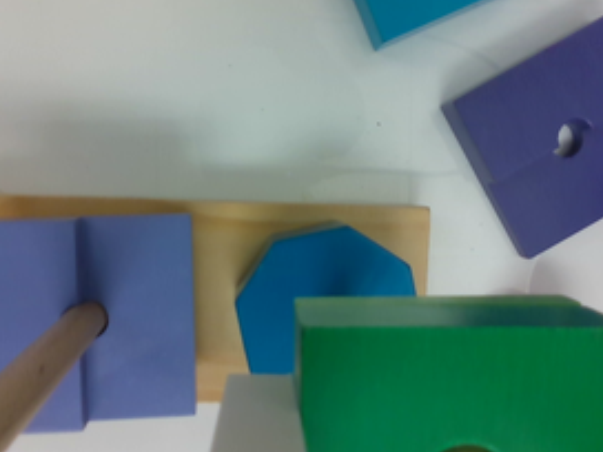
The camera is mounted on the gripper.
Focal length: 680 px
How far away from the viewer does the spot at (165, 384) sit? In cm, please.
25.7 centimetres
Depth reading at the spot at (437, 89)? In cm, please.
31.1 centimetres
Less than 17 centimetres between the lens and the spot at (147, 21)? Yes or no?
No
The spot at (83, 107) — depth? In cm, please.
29.6 centimetres
